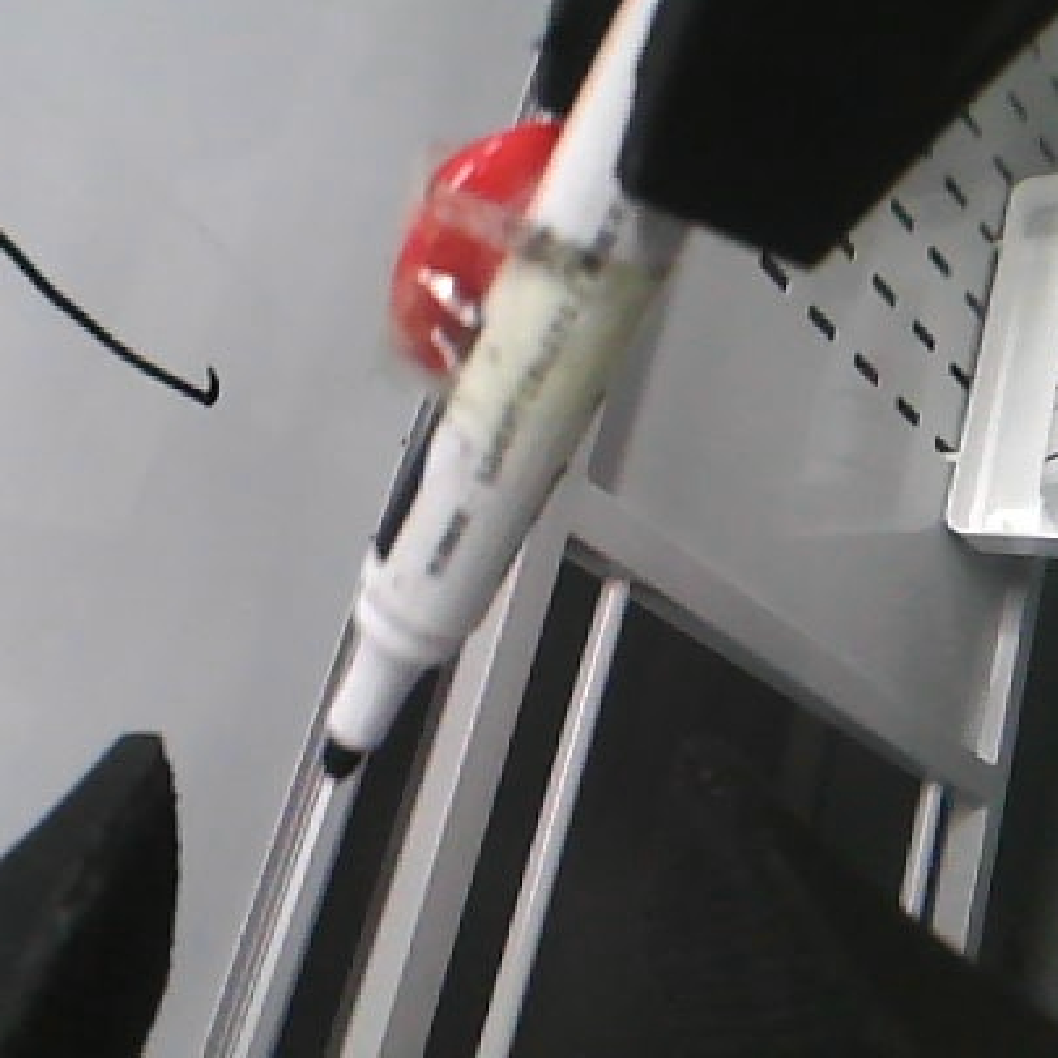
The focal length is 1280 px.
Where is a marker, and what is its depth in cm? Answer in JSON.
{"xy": [570, 293], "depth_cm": 11.6}
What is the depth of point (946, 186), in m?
0.615
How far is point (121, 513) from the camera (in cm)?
30.4
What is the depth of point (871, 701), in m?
0.545
